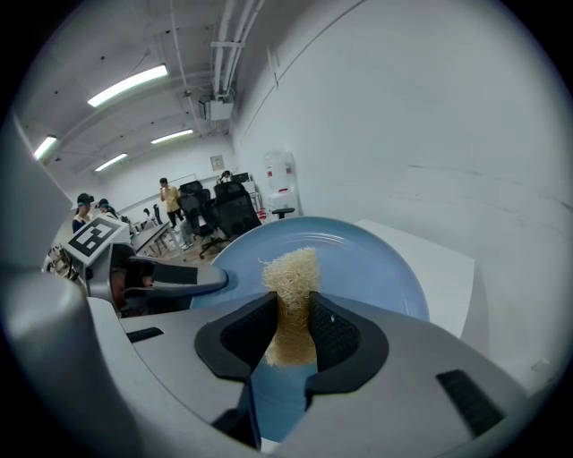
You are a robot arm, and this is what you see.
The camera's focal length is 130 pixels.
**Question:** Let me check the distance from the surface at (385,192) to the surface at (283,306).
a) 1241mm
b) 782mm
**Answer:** b) 782mm

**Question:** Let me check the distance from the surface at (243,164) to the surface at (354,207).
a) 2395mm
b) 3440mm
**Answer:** b) 3440mm

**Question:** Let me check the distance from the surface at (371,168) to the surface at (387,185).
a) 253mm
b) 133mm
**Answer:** b) 133mm

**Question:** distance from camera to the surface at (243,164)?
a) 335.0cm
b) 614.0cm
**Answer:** a) 335.0cm

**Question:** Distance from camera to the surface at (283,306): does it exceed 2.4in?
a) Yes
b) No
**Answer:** a) Yes

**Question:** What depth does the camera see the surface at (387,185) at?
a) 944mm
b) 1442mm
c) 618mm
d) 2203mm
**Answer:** c) 618mm

